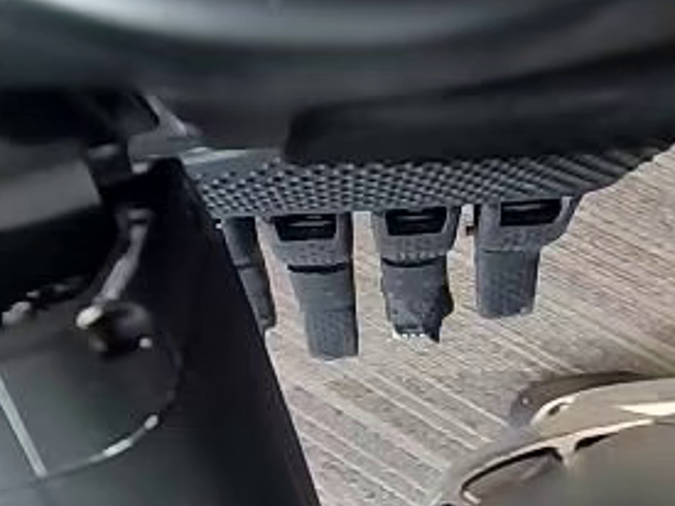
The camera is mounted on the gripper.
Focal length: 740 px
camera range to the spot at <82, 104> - 0.071 meters
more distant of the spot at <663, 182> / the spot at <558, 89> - the spot at <663, 182>
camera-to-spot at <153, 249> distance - 0.074 meters
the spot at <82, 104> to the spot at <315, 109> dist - 0.021 meters
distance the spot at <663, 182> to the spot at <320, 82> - 0.587 meters
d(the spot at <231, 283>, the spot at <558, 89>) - 0.038 meters
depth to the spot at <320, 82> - 0.066 meters
